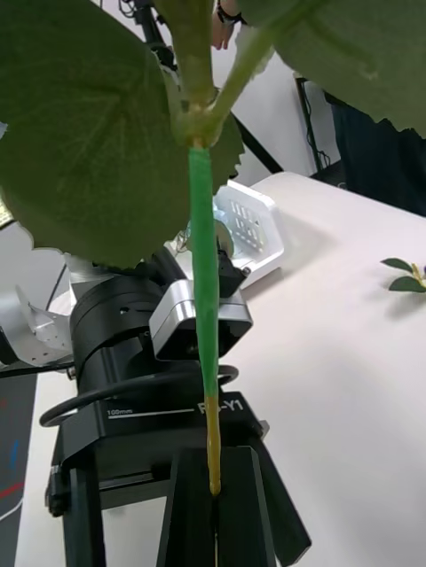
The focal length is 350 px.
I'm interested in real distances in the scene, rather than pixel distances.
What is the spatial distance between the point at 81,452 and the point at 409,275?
479 mm

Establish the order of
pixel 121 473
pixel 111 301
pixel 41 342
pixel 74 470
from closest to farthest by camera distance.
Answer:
pixel 74 470 < pixel 121 473 < pixel 111 301 < pixel 41 342

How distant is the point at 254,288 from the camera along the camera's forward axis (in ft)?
1.978

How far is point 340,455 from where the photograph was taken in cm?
34.6

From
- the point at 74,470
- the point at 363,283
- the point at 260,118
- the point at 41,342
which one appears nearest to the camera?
the point at 74,470

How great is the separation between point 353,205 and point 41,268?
198.7cm

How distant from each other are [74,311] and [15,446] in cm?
177.3

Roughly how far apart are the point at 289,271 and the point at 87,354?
438mm

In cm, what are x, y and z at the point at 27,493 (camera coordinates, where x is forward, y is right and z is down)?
(46.1, -24.3, 28.1)

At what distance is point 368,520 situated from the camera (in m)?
0.298

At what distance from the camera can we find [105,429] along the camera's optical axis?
6.62 inches

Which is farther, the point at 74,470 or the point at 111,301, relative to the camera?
the point at 111,301

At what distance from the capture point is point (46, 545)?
0.397 meters

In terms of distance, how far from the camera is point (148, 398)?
194mm

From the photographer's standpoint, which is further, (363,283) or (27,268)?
(27,268)

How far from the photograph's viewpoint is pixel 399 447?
330mm

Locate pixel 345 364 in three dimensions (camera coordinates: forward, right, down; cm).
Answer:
(42.1, 16.6, 9.7)

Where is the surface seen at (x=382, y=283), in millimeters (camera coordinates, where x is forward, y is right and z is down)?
(494, 248, -1)

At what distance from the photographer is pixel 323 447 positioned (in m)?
0.359

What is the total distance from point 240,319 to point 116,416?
8.0 centimetres

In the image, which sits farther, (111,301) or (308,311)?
(308,311)

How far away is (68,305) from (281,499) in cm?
75.7

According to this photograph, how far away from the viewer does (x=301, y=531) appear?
0.181 meters
